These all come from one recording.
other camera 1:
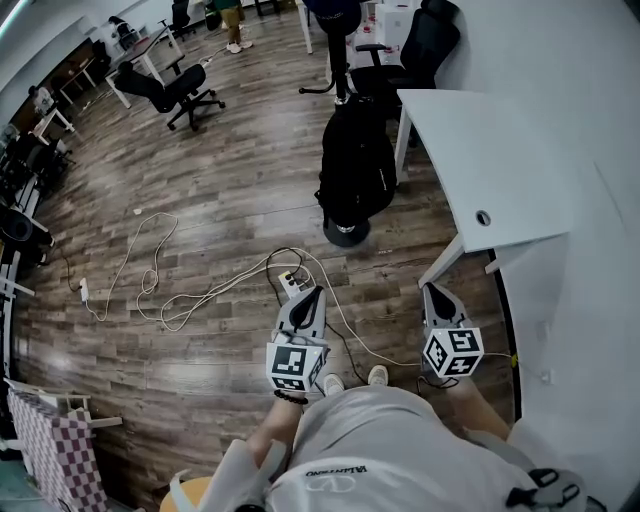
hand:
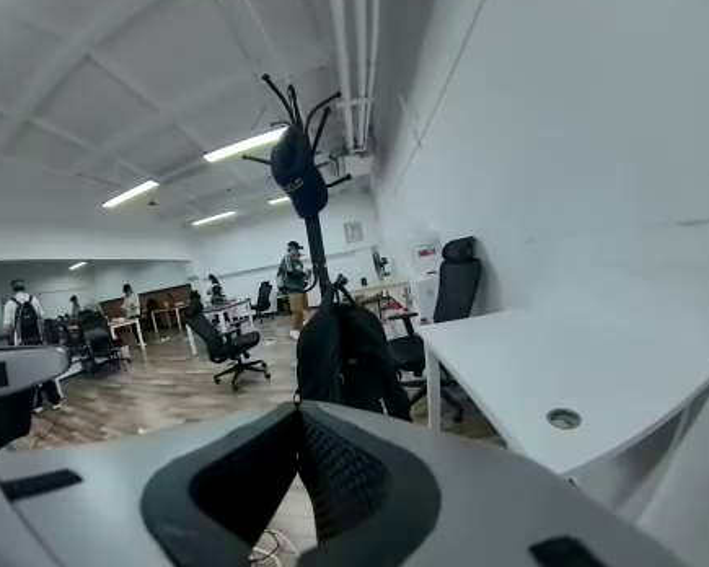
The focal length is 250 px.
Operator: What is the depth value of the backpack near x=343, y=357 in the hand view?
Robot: 0.66 metres
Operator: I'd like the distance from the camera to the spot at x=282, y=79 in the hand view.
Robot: 2.39 metres
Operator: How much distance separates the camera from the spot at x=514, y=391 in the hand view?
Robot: 0.48 metres
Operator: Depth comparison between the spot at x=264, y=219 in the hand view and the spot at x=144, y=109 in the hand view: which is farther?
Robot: the spot at x=264, y=219 in the hand view
